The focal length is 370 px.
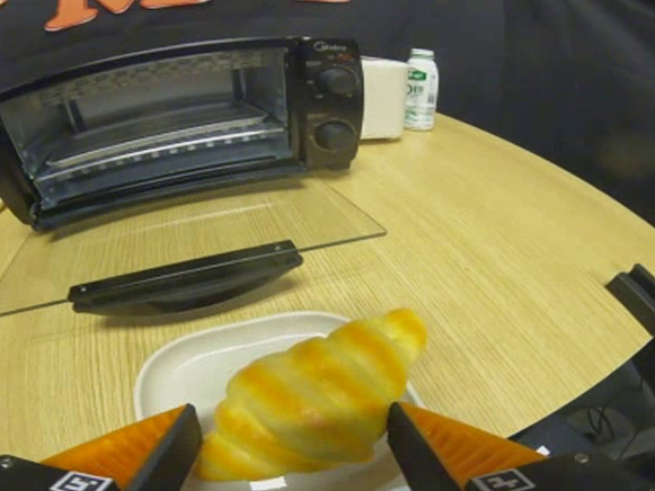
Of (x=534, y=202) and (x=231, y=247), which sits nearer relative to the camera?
(x=231, y=247)

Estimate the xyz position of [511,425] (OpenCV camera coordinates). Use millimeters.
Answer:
(113, 117, 174)

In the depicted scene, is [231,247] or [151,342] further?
[231,247]

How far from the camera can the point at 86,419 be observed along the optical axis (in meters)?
0.17

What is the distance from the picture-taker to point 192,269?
21.1cm

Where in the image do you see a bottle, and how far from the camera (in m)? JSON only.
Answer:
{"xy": [422, 89], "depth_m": 0.561}

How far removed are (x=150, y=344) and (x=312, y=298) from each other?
4.78 inches

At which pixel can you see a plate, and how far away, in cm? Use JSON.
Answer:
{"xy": [196, 368], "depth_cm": 20.0}

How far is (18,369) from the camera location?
0.18 metres

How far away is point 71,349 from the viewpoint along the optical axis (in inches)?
8.14

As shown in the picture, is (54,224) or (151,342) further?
(54,224)

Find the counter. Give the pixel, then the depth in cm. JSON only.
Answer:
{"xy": [523, 240], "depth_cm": 34.5}

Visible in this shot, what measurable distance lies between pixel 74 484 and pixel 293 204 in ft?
1.12

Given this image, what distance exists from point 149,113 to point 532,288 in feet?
1.83

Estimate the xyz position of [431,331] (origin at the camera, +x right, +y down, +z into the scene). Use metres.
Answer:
(0.072, 0.066, 0.238)

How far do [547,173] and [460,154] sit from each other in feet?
0.54

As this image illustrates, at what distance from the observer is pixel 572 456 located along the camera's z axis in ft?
0.24

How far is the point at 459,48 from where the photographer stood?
83.1cm

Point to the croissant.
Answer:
(309, 396)

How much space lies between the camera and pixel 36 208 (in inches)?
11.52

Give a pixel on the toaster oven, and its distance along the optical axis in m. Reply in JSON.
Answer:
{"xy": [174, 126], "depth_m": 0.383}

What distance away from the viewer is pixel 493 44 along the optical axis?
81.1 centimetres
